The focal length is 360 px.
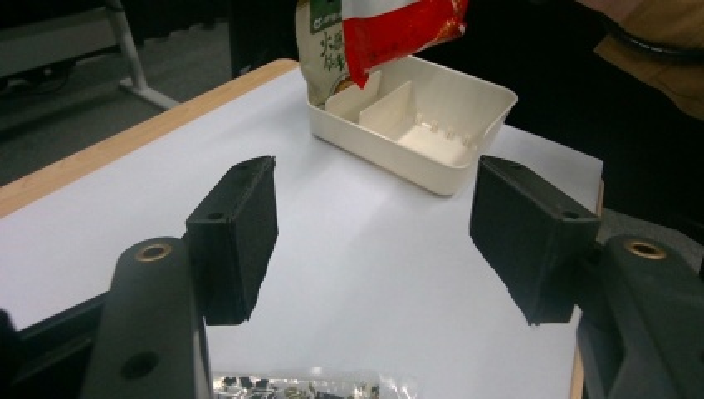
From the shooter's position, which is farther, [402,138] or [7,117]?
[7,117]

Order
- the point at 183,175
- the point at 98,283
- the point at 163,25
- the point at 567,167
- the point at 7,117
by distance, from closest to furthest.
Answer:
the point at 98,283, the point at 183,175, the point at 567,167, the point at 7,117, the point at 163,25

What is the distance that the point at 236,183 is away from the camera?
3.54 inches

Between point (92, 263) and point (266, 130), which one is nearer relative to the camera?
point (92, 263)

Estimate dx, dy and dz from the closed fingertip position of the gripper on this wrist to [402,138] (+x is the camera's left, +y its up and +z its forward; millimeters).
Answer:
(-66, 80, 396)

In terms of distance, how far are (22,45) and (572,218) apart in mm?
1912

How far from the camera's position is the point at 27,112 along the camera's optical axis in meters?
1.595

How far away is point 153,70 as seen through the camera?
6.539 ft

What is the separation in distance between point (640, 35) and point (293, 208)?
0.395 m

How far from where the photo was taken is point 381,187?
1.411 ft

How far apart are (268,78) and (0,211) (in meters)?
0.411

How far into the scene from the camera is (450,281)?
1.117ft

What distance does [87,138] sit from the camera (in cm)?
150.8

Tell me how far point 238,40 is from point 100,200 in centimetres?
130.6

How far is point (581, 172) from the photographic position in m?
0.491

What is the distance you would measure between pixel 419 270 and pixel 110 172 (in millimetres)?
358

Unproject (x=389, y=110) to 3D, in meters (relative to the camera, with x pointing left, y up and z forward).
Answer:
(-0.050, 0.120, 0.485)

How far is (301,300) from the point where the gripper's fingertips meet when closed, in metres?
0.228

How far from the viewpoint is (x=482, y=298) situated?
1.081ft

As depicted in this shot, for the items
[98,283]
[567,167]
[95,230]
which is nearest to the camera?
[98,283]

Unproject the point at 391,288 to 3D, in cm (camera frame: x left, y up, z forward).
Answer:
(-3.5, -8.1, 32.8)

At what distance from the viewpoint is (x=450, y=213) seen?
16.06 inches

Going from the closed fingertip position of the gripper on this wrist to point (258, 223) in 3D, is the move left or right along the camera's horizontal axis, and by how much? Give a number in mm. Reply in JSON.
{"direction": "left", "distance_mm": 28}

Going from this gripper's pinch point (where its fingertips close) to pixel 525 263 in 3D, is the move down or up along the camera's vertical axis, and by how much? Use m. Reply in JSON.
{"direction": "down", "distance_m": 0.020}

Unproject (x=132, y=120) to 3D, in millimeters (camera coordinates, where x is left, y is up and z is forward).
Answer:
(1007, 362, 1638)

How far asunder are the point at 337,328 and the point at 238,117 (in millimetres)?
346

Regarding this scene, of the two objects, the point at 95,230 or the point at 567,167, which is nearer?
the point at 95,230
